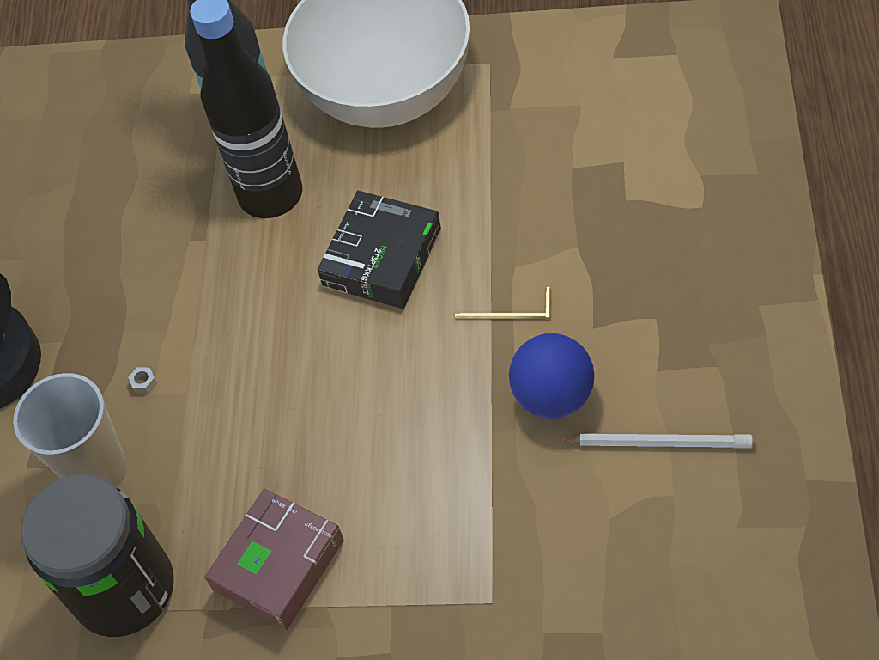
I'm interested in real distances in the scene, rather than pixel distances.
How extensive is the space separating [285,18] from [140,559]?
1744 millimetres

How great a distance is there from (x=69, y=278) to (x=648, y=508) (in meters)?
0.545

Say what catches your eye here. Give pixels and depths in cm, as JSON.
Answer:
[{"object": "ball", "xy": [551, 375], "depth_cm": 109.8}, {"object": "jar", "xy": [97, 555], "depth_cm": 98.6}]

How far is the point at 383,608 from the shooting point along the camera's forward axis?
1080 millimetres

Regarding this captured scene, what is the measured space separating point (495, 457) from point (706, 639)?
0.706 feet

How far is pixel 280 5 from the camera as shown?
262.8 cm

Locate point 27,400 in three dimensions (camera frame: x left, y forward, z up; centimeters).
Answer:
(31.3, 109.7, -5.3)

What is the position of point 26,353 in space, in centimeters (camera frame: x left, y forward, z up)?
(34.3, 119.5, -2.0)

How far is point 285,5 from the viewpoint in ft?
8.618

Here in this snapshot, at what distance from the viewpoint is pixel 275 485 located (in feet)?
3.746

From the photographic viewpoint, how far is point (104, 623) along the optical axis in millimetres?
1058

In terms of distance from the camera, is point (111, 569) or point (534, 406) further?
point (534, 406)

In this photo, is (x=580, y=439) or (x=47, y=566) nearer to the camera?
(x=47, y=566)

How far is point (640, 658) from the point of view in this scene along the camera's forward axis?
1.040m

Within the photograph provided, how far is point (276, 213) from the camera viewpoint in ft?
4.194

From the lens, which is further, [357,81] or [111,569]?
[357,81]

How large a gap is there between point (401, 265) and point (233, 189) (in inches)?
7.73

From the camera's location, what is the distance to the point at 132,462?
45.94 inches
